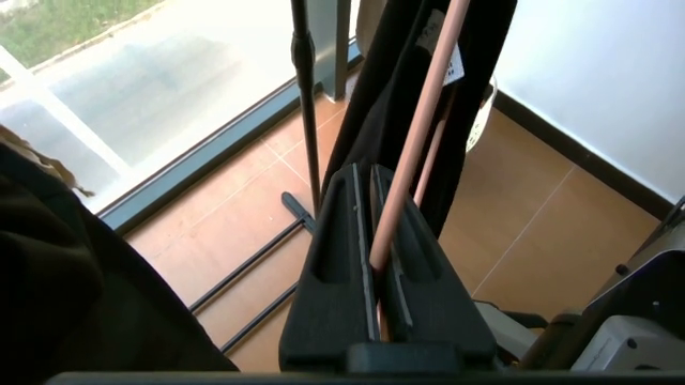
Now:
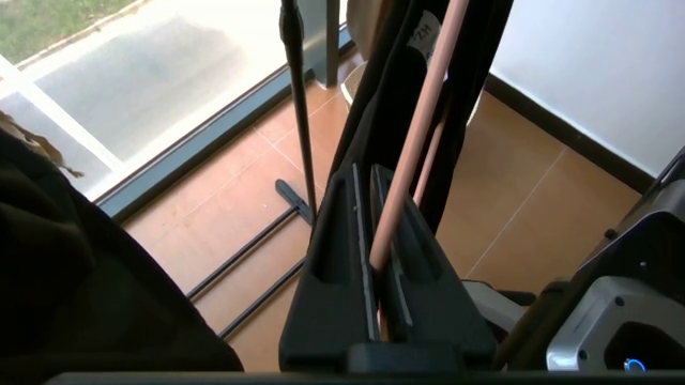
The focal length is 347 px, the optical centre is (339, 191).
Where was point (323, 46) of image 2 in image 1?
[333, 59]
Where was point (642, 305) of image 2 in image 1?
[656, 347]
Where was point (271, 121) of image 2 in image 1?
[279, 133]
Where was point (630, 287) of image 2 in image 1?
[643, 328]
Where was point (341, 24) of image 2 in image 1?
[351, 38]
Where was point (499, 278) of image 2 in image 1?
[505, 300]
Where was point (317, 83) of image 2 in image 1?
[325, 97]
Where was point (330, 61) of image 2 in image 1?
[338, 74]
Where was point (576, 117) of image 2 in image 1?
[585, 135]
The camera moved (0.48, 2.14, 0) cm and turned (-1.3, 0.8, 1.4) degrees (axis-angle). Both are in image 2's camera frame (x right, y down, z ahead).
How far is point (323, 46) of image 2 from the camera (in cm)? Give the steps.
Match in image 1: (333, 59)
Lens distortion: small
Corrected for the turn = (333, 59) rotated by (1.3, -0.8, -1.4) degrees = (325, 50)
Shift in y = 50 - 46 = 4 px, too small to triangulate
Depth by eye ≈ 127.7 cm
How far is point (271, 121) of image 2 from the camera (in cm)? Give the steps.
Match in image 1: (279, 133)
Lens distortion: small
Corrected for the turn = (279, 133) rotated by (1.3, -0.8, -1.4) degrees = (272, 126)
Shift in y = 126 - 121 = 5 px, too small to triangulate
Depth by eye ≈ 137.0 cm
